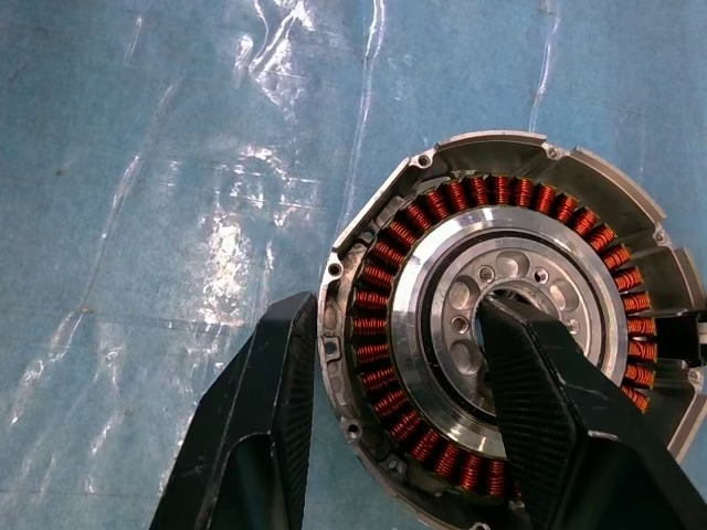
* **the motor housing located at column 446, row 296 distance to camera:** 10 cm
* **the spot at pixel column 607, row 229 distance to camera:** 11 cm
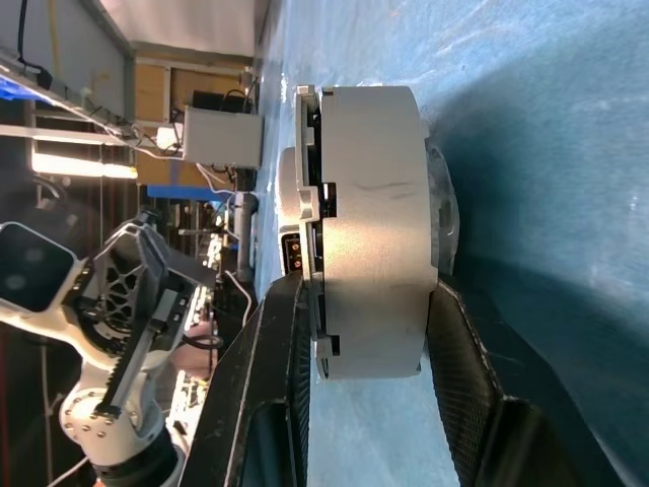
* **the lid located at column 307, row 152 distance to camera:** 10 cm
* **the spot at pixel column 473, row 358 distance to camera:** 7 cm
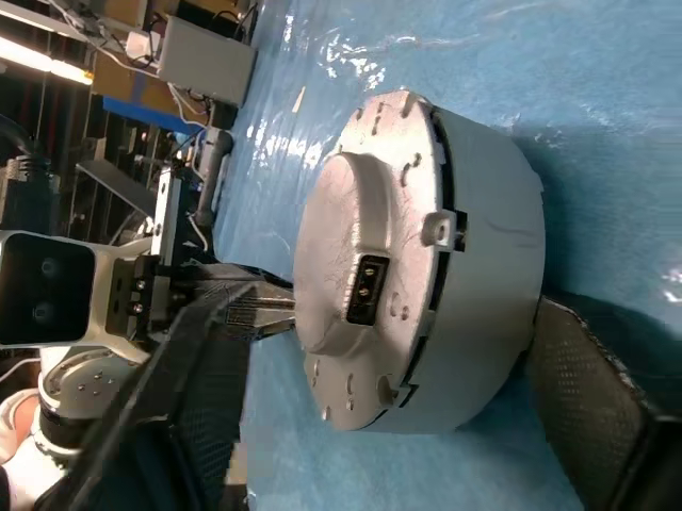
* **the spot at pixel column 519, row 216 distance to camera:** 9 cm
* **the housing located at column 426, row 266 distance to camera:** 8 cm
